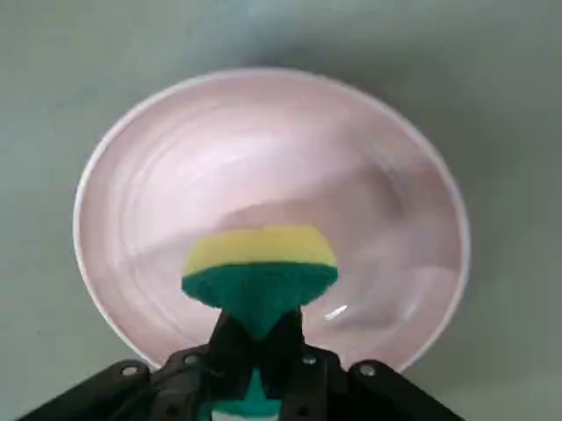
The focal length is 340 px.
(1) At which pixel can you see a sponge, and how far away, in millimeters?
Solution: column 259, row 272, 134 mm
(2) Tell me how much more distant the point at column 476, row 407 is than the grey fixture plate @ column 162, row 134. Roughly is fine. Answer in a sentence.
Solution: I can't see the grey fixture plate here.
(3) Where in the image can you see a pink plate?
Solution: column 141, row 158
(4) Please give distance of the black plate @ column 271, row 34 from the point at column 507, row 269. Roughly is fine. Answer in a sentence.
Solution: I can't spot any black plate.
